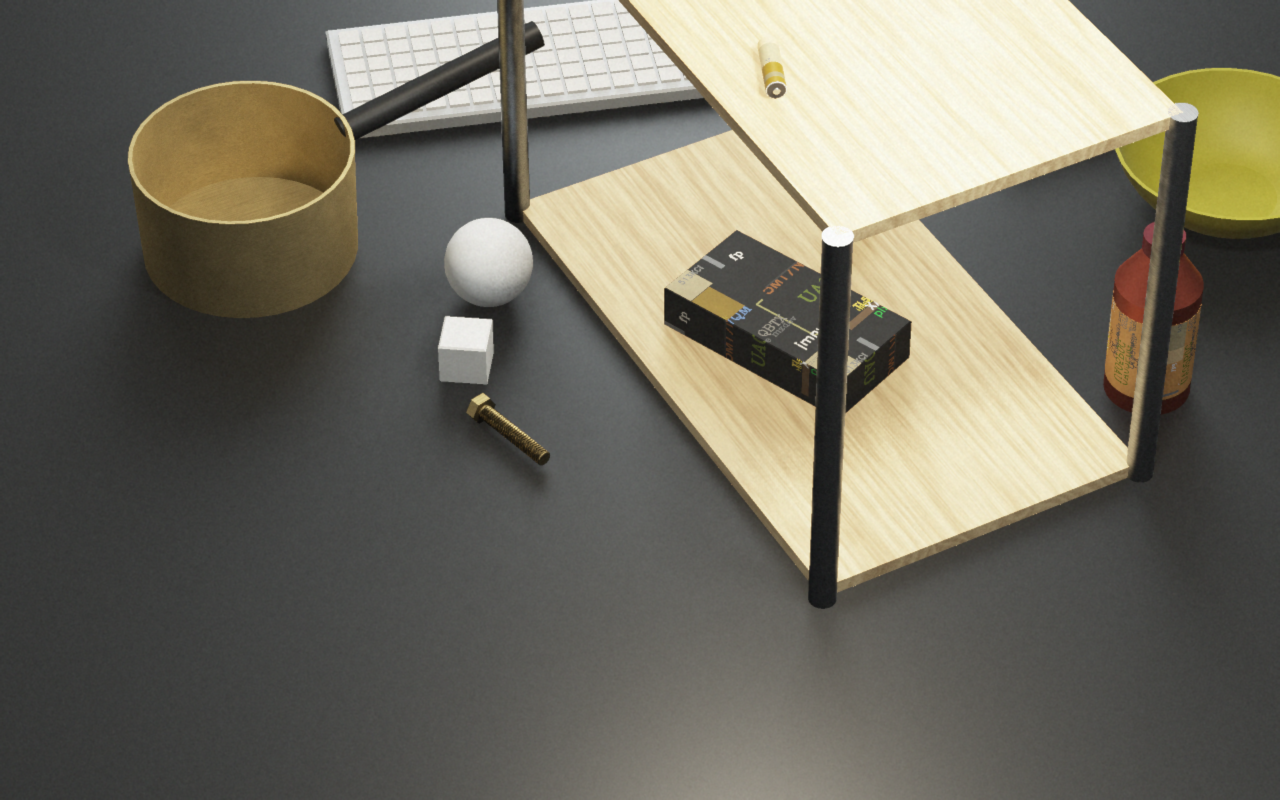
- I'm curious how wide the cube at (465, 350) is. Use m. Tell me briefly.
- About 0.04 m, judging by the image.
